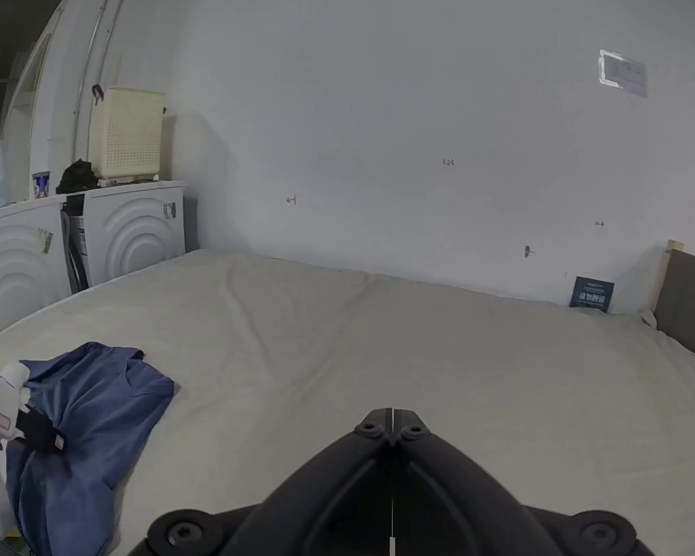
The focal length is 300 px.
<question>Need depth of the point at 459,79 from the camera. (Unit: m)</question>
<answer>0.901 metres</answer>
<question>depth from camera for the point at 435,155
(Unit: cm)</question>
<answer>101.4 centimetres</answer>
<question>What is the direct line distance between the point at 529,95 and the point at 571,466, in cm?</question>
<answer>113.2 centimetres</answer>
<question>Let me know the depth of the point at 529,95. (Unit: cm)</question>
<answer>81.7 centimetres</answer>
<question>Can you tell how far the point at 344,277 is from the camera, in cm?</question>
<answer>108.6 centimetres</answer>
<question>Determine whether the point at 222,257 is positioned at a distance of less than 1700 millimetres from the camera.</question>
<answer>Yes</answer>
